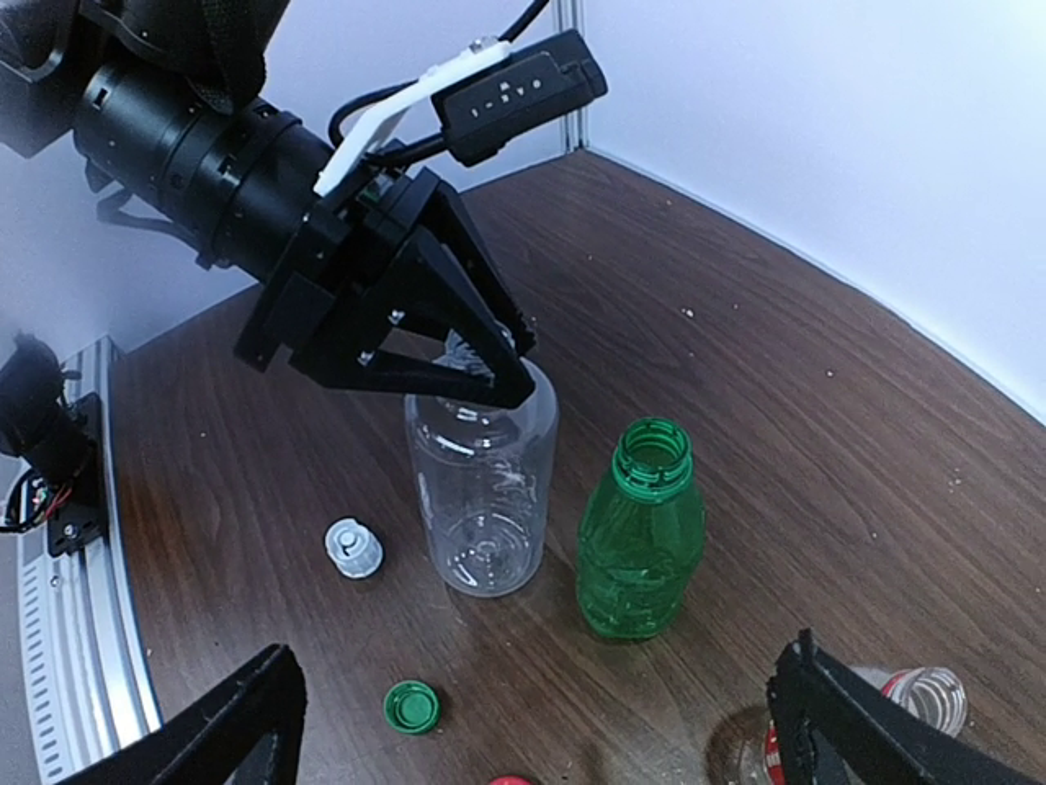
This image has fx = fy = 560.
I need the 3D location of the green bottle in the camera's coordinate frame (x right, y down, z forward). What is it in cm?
(4.5, 6.5, 21.7)
